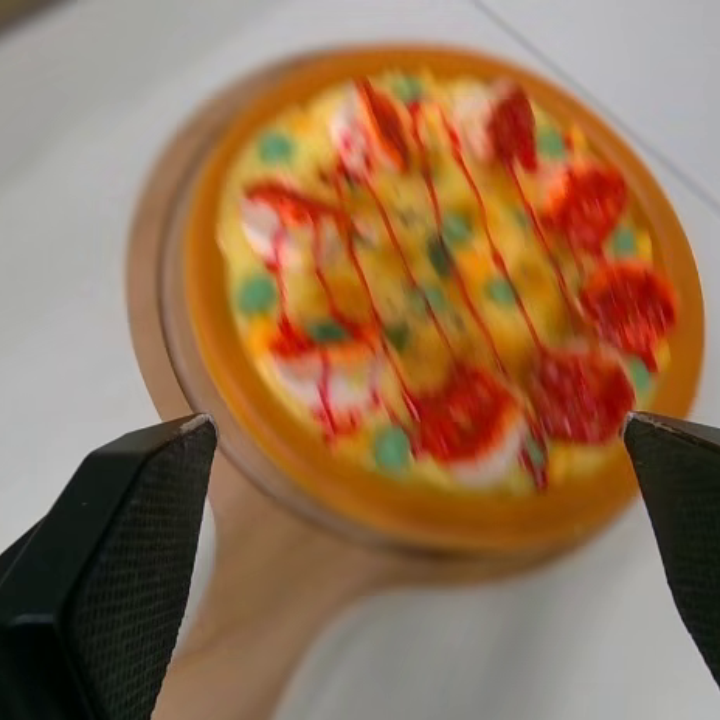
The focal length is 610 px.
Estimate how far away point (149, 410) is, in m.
0.18
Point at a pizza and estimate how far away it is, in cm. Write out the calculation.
Pixel: (453, 303)
Edge pixels: (323, 90), (568, 480)
Span in the image = √((568 − 323)² + (480 − 90)²) = 461 px
Real span ≈ 13.5 cm
Distance from the camera = focal length × real span / span in the image = 610 × 13.5 / 461 = 17.9 cm
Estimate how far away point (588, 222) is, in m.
0.19
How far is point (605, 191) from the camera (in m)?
0.20
